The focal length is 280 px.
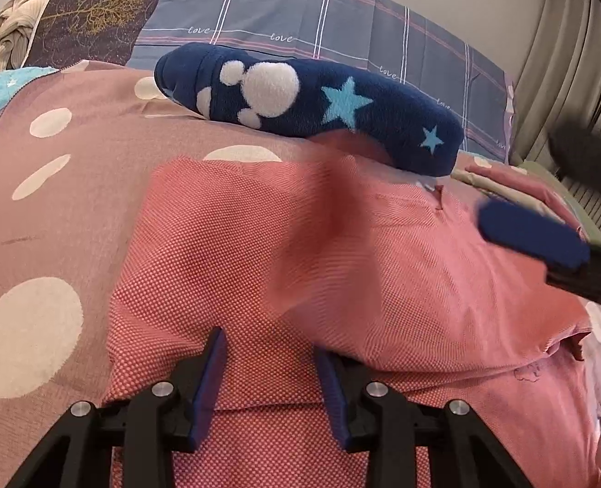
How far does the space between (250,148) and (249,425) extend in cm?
21.5

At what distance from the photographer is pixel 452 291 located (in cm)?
16.7

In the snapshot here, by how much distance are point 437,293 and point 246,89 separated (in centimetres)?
26.0

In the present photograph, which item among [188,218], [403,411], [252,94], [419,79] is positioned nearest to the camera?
[403,411]

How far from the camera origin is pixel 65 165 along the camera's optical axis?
7.07 inches

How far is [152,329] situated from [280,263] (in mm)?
68

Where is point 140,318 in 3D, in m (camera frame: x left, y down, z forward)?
(0.062, 0.029, 0.095)

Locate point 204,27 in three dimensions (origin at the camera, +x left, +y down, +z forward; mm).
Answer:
(263, -663, 629)

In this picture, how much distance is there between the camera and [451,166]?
0.893ft

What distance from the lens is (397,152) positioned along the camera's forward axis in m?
0.27

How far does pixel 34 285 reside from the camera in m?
0.10

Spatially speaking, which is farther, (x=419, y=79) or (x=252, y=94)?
(x=419, y=79)

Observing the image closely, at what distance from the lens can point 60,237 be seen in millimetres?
121

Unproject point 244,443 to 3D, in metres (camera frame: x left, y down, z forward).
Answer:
(0.018, 0.068, 0.078)

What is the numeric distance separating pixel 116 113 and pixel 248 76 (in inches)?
8.54

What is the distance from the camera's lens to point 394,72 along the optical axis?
0.79m

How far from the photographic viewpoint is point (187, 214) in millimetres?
137

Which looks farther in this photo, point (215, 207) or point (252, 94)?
point (252, 94)

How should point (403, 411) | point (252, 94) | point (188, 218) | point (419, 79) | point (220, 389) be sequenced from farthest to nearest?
point (419, 79), point (252, 94), point (188, 218), point (220, 389), point (403, 411)

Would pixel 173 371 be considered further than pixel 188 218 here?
No

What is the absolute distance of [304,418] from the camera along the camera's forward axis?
3.63 inches

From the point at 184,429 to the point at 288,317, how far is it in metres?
0.07

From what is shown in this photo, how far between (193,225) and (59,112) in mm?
388
